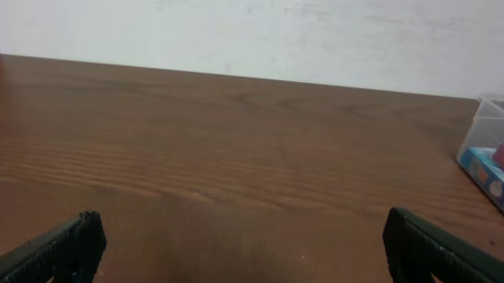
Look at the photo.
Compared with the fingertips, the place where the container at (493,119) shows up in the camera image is higher.
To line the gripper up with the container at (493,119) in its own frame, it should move 307 mm to the right and 83 mm down.
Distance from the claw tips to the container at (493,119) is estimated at 403 mm.
